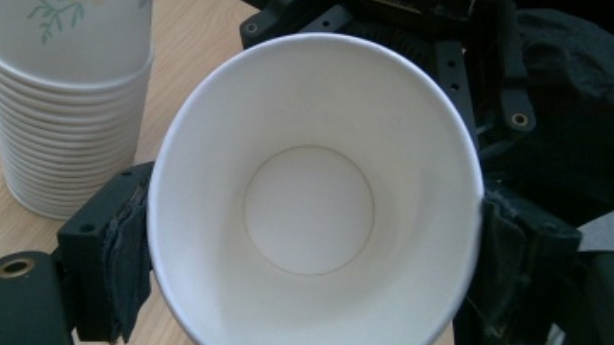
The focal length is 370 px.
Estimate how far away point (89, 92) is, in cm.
15.1
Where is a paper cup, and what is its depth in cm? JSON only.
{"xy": [312, 206], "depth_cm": 13.3}
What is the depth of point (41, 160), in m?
0.18
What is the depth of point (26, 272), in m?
0.07
